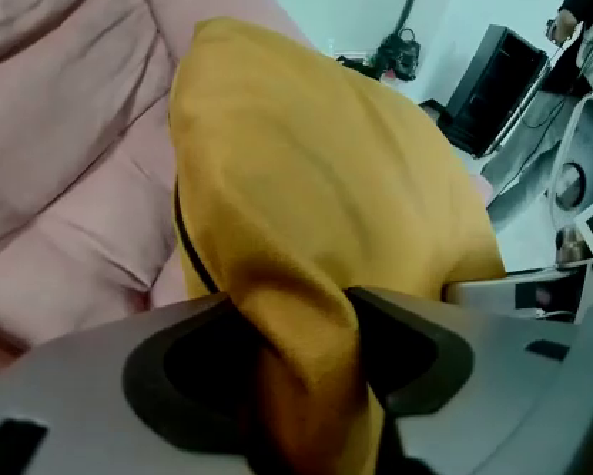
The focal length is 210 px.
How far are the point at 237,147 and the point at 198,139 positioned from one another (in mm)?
22

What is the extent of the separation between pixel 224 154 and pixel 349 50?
1308mm

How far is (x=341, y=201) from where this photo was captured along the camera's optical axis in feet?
0.371

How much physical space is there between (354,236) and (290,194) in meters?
0.041

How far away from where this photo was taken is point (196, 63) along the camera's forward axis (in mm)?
105

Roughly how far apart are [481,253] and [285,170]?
183 mm

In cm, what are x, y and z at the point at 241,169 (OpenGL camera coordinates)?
(-2.5, 3.1, -9.4)

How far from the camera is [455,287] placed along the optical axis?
15.5 centimetres

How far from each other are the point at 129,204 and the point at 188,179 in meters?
0.150

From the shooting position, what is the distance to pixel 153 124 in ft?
0.631

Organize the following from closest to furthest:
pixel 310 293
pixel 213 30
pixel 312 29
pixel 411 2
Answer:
pixel 310 293 → pixel 213 30 → pixel 312 29 → pixel 411 2

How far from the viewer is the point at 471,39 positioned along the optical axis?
3.766 feet

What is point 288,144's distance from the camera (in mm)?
104

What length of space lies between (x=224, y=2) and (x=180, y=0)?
56mm

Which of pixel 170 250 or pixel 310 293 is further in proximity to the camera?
pixel 170 250

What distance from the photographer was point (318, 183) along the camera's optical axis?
108mm

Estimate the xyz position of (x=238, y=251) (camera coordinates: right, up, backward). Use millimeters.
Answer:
(-23, -6, -86)

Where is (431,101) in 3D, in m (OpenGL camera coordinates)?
(1.433, 1.341, -1.734)

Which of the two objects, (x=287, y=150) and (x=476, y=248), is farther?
(x=476, y=248)

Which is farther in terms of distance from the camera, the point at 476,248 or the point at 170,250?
the point at 170,250

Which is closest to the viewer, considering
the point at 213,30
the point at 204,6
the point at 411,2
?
the point at 213,30

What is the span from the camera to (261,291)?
0.085 metres

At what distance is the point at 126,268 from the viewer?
0.189 metres
